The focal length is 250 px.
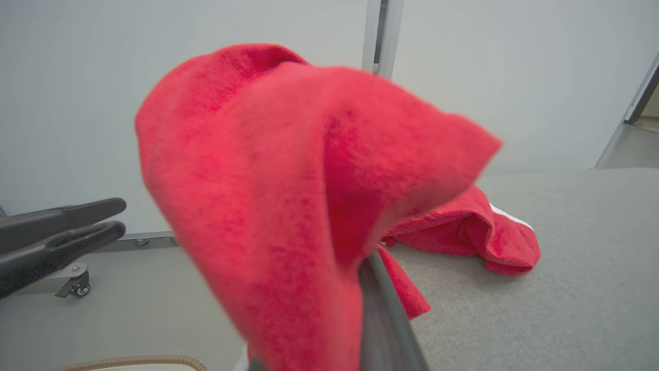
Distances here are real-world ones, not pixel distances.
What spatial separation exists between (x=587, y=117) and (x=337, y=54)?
36.15 inches

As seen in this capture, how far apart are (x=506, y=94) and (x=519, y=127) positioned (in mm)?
140

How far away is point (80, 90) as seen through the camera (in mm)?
522

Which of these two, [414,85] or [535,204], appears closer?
[535,204]

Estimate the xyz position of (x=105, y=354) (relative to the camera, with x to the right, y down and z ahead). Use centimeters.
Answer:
(-45.8, 34.9, 48.9)

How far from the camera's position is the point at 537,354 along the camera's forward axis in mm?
215

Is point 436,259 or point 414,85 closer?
point 436,259

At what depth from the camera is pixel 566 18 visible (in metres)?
0.651

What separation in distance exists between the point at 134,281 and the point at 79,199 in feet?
0.857

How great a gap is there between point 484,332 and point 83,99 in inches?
32.35

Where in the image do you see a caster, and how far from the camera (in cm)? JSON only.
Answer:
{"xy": [79, 290], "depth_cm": 60.4}

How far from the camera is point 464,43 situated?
64.0 centimetres

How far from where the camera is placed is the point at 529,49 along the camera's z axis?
678 mm

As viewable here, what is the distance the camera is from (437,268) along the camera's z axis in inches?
11.79

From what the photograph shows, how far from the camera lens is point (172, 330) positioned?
547 millimetres

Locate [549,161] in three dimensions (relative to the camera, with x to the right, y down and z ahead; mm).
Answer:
(813, -86, 907)

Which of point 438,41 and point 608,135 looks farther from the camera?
point 608,135

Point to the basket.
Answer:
(139, 358)

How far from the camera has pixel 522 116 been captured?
2.583 ft
